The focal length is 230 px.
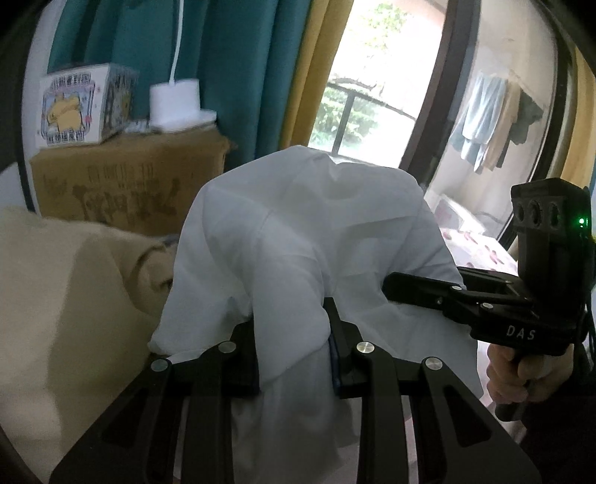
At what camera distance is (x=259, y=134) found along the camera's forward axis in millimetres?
333

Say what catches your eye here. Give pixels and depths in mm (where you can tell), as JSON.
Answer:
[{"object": "beige cloth", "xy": [67, 298]}, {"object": "cardboard box", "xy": [126, 186], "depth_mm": 203}, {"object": "printed carton", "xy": [82, 104]}, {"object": "large white garment", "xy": [298, 231]}]

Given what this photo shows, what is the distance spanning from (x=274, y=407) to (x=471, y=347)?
5.24 inches

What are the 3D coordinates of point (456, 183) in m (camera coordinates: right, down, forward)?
(1.671, -0.633, 1.901)

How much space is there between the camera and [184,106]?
0.961ft

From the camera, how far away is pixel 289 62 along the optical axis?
24.9 centimetres

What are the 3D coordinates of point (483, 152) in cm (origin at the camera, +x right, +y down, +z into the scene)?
(123.6, -60.4, 104.7)

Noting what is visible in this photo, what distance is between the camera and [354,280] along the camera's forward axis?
0.451 ft

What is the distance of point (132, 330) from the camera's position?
0.085 metres

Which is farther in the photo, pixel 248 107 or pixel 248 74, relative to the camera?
pixel 248 107

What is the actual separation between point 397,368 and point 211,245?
9.6cm

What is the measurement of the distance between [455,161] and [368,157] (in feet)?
3.092

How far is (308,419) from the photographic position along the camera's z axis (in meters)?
0.068

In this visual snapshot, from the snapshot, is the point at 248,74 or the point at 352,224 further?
the point at 248,74

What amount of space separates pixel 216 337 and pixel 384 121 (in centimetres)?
211.6

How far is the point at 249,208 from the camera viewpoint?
113mm

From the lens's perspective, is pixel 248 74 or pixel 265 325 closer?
pixel 265 325

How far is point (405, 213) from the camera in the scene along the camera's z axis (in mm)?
153
